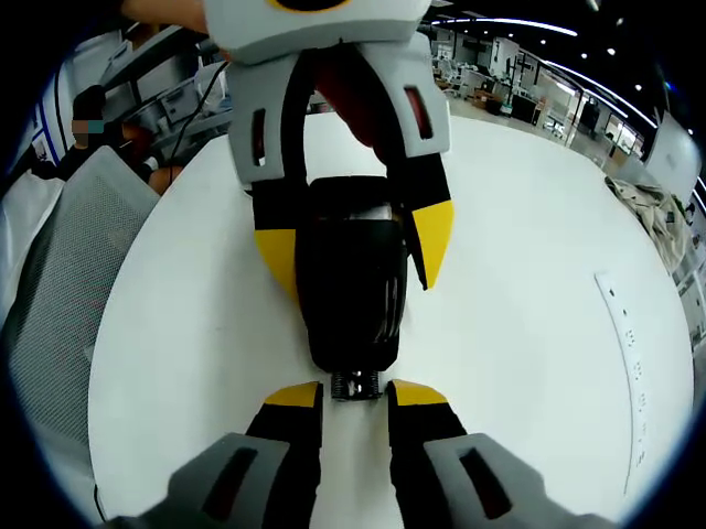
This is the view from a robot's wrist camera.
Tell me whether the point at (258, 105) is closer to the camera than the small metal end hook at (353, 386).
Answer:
yes
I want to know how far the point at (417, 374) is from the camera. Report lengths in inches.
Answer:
5.1
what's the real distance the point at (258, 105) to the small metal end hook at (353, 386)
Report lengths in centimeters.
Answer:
14.4
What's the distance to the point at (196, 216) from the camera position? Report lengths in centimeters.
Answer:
22.3
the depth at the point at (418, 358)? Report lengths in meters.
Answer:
0.134
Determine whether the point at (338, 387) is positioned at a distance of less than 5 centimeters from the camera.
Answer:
no
